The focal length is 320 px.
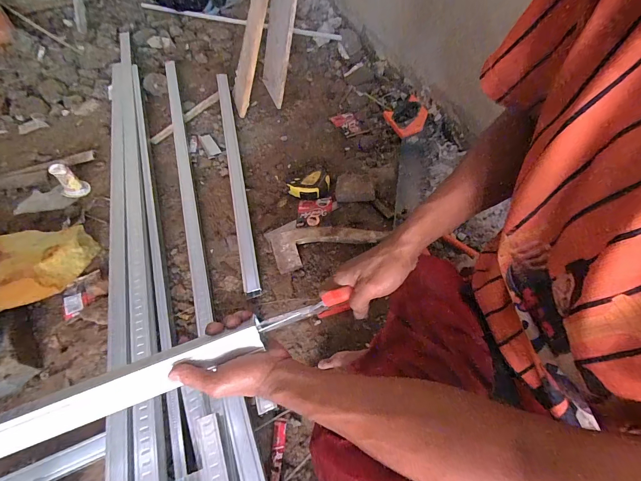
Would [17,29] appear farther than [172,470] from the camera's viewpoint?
Yes

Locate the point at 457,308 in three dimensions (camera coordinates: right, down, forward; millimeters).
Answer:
(162, 80, 377)

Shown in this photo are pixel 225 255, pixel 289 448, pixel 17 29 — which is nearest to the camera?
pixel 289 448

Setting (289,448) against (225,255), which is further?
(225,255)

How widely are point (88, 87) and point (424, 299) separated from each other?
4.619 ft

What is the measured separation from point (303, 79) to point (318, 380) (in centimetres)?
110.3

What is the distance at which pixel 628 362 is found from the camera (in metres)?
0.177

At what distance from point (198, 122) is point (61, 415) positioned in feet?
3.036

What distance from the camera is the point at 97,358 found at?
66.9cm

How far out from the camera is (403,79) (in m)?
1.058

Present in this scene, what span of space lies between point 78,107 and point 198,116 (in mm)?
458

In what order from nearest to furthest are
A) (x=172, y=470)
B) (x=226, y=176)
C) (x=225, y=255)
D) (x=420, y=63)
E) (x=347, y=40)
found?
1. (x=172, y=470)
2. (x=225, y=255)
3. (x=226, y=176)
4. (x=420, y=63)
5. (x=347, y=40)

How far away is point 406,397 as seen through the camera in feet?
0.917

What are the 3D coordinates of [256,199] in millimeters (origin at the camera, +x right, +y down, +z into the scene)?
(-175, -113, 878)

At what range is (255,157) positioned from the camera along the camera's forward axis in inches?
37.44

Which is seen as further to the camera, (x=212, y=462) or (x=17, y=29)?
(x=17, y=29)

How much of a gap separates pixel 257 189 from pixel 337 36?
753mm

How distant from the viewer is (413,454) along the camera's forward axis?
24.4 centimetres

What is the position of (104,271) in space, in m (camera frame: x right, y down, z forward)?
(-0.539, 0.077, 0.795)

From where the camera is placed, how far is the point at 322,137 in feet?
3.299

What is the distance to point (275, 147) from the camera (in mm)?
983

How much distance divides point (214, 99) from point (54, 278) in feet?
2.364

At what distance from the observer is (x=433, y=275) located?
407 millimetres
